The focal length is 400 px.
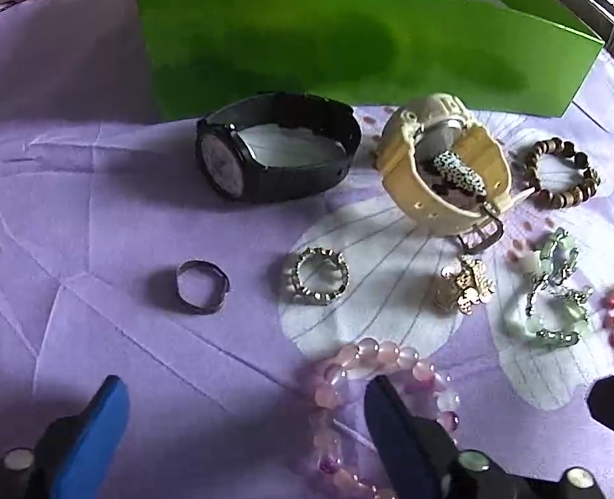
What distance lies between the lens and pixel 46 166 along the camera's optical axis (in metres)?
0.162

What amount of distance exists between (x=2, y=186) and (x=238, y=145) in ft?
0.401

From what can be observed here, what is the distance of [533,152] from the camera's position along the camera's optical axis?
208 mm

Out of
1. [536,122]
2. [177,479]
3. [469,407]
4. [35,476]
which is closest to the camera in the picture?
[35,476]

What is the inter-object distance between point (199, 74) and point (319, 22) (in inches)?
2.33

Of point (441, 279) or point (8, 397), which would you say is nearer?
point (8, 397)

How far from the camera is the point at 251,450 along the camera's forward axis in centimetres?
11.5

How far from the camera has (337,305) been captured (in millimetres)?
147

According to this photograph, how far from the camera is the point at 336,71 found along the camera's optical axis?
0.184 metres

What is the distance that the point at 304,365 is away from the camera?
133 mm

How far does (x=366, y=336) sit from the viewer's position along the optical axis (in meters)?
0.142

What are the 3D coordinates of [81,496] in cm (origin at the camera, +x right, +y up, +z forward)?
(-4.8, -5.5, 6.6)

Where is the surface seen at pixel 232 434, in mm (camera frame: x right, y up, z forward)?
(-23, -59, 117)

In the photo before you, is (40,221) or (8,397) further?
(40,221)

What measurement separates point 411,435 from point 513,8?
0.331 m

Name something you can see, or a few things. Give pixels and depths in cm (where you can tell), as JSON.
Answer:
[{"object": "pink bead bracelet", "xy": [325, 396]}, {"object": "dark ring", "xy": [202, 287]}, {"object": "brown bead bracelet", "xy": [560, 172]}, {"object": "open green box", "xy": [348, 51], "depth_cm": 17.5}, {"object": "sparkly ring", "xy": [315, 276]}, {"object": "cream watch", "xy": [447, 168], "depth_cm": 19.6}]

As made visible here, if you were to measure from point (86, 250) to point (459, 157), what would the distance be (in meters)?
0.184

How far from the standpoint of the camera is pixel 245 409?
4.82 inches
